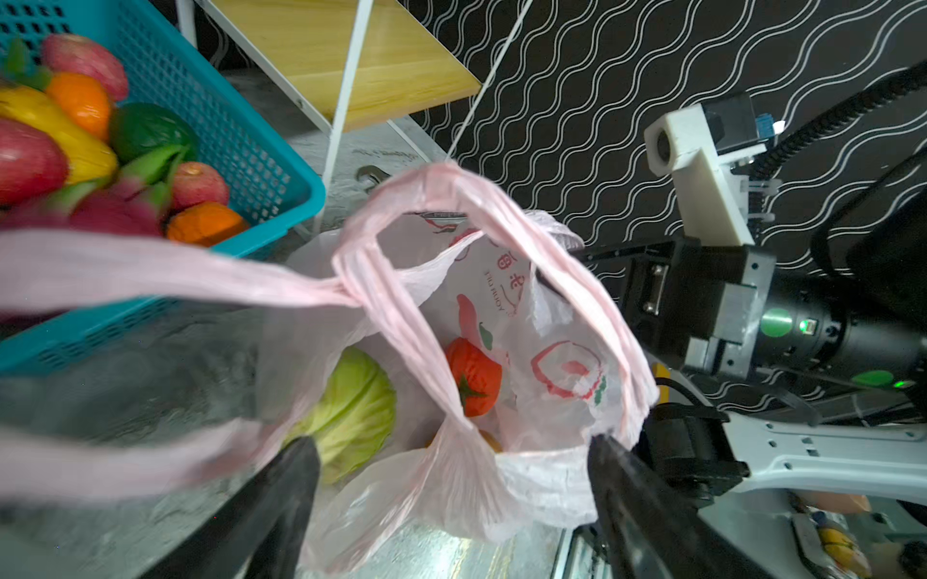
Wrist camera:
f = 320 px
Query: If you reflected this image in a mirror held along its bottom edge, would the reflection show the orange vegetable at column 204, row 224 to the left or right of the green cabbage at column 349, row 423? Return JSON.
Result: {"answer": "left"}
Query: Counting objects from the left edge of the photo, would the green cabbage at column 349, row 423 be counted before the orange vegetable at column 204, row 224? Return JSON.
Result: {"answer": "no"}
